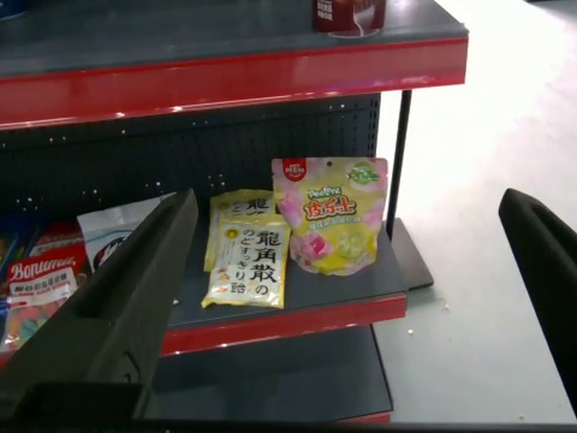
distance between the surface at x=351, y=312 and the surface at x=238, y=98:
17.3 inches.
the surface at x=238, y=98 camera depth:
13.5 inches.
closer: the surface at x=525, y=226 or the surface at x=473, y=242:
The surface at x=525, y=226.
the surface at x=479, y=63 minus the surface at x=457, y=170 depth:
19.6 inches.
the surface at x=36, y=348 vs the surface at x=351, y=312 nearer:
The surface at x=36, y=348.
straight-line distance the surface at x=525, y=226 to the surface at x=479, y=63:
91.8 inches.
